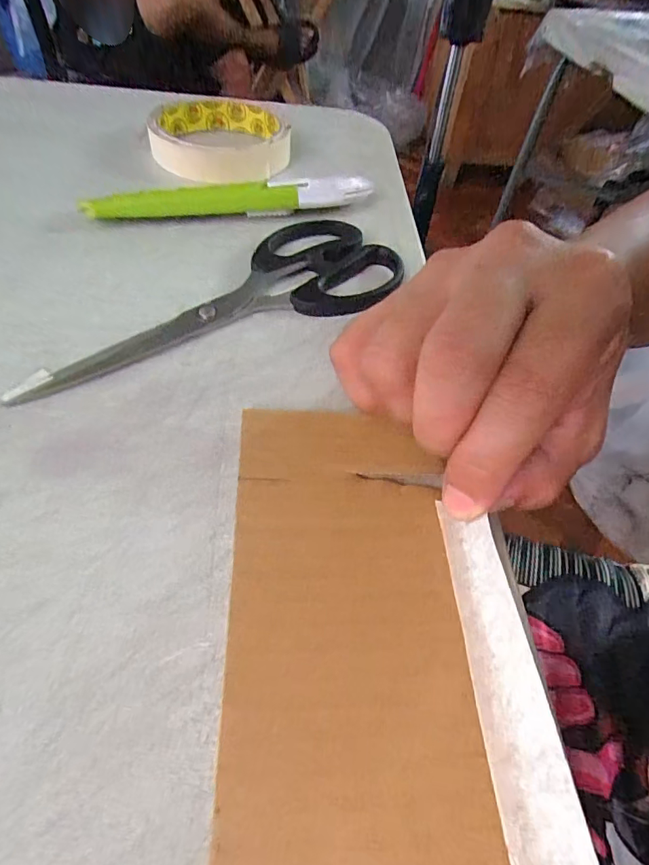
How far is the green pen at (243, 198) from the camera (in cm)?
25.2
